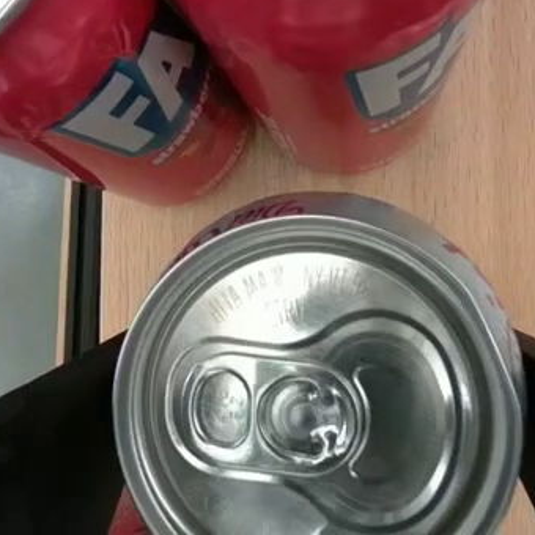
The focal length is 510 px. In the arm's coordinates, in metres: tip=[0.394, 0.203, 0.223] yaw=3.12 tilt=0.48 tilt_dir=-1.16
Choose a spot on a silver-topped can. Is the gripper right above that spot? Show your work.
Silver-topped can: at (317, 394)
Where the gripper would land: (311, 345)
Error right in the image ≈ 0.005 m
Error up in the image ≈ -0.004 m
Image right, in the arm's axes = (cos(yaw), sin(yaw)) = (cos(3.12), sin(3.12)) = (-1.000, 0.022)
Image up, in the arm's axes = (-sin(yaw), cos(yaw)) = (-0.022, -1.000)
Move = error right × image right + error up × image up = 0.005 × (-1.000, 0.022) + (-0.004) × (-0.022, -1.000) = (-0.005, 0.004) m
Goal = tip + move = (0.394, 0.203) + (-0.005, 0.004) = (0.389, 0.207) m
Distance to move = √((-0.005)² + 0.004²) = 0.006 m
Lined up (within 0.02 m)? 0.006 < 0.02, so yes
